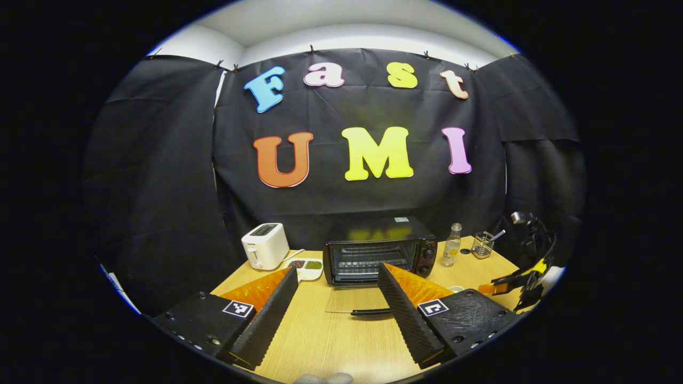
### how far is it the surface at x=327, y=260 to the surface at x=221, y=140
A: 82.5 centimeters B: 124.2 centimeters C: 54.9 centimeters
A

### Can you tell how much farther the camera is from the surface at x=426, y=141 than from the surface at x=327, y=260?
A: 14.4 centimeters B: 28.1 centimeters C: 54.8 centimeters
B

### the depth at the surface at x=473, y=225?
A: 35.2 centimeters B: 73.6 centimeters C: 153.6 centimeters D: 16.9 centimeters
B

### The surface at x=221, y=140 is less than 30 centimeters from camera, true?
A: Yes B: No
B

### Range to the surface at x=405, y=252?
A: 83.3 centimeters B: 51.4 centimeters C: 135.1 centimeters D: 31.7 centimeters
B

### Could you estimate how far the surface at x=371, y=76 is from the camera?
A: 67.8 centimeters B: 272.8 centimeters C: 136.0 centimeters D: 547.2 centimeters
A

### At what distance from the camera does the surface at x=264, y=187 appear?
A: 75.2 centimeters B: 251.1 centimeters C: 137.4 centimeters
A

